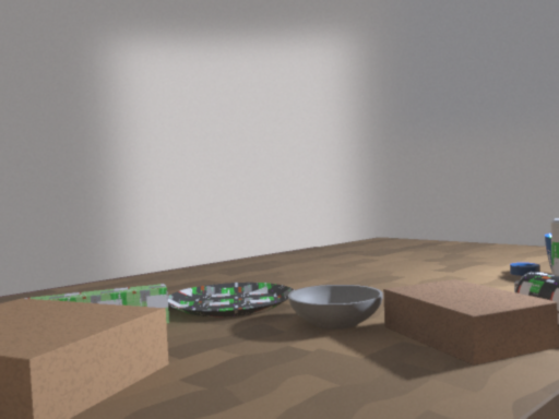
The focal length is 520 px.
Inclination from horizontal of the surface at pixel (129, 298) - 89°
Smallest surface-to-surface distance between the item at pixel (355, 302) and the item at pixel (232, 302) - 5 centimetres
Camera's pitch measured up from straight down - 87°
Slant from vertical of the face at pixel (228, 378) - 90°
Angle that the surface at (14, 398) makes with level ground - 90°
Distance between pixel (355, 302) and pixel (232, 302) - 29 centimetres
